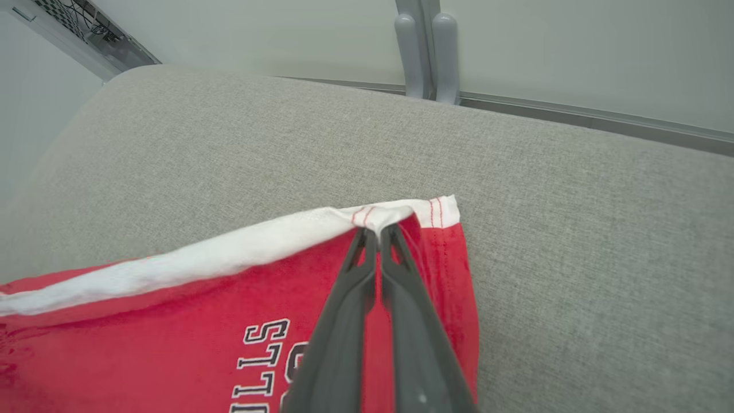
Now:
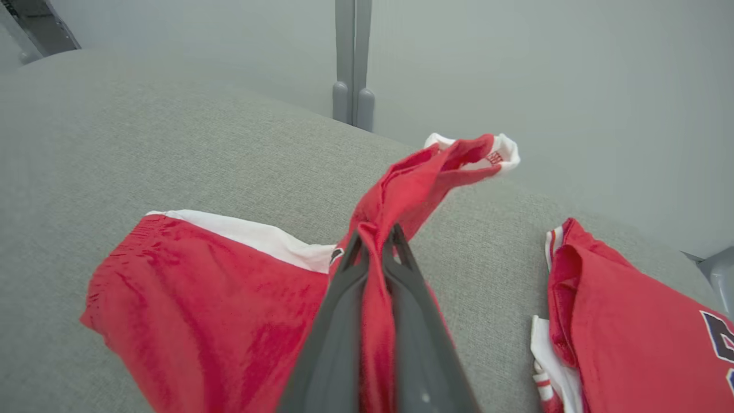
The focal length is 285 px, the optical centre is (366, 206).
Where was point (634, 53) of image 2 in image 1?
out of view
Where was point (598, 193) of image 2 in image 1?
out of view
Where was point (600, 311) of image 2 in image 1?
out of view
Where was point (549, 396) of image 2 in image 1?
out of view
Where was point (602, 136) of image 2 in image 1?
out of view
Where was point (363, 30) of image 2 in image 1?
out of view
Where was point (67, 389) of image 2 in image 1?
out of view
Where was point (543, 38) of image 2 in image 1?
out of view
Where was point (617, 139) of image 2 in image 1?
out of view
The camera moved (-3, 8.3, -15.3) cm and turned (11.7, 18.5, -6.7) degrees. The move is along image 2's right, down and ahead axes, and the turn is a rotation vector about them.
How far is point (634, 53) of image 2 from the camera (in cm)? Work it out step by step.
Same point in image 1: out of view, so can't triangulate
Depth by eye ≈ 43.0 cm
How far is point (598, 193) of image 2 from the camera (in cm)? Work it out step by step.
Same point in image 1: out of view, so can't triangulate
Depth by eye ≈ 63.6 cm
